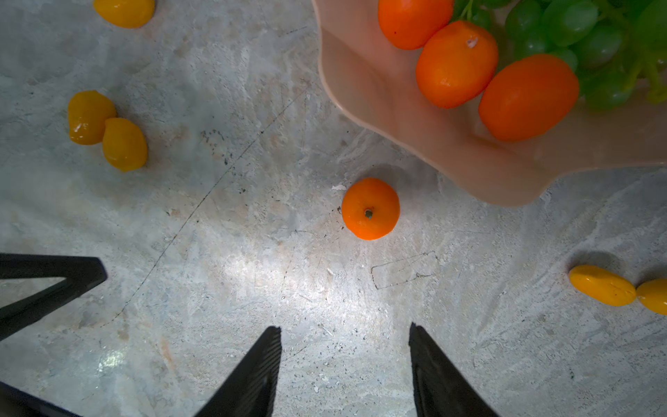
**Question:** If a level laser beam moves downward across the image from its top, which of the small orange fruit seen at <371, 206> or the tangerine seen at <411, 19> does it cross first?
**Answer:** the tangerine

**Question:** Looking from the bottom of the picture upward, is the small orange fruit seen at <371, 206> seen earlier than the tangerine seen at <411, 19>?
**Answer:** yes

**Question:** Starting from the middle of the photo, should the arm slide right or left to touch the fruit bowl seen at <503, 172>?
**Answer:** right

